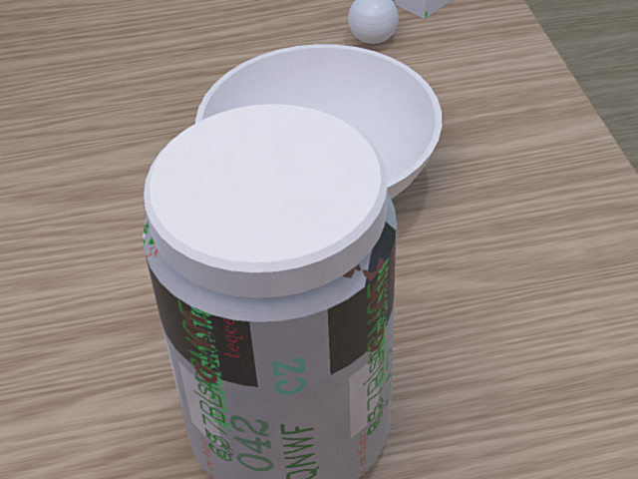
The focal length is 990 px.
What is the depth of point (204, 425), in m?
0.347
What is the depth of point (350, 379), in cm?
32.5
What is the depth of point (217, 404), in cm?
33.0
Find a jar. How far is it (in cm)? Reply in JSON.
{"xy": [275, 290], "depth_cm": 28.5}
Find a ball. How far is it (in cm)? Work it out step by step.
Pixel: (373, 20)
Opposite edges: (349, 21), (397, 21)
Size in pixels = 397 - 349 = 48 px
Physical size ≈ 2.7 cm
Distance from the camera = focal length × physical size / size in pixels = 990 × 2.7 / 48 = 55.7 cm
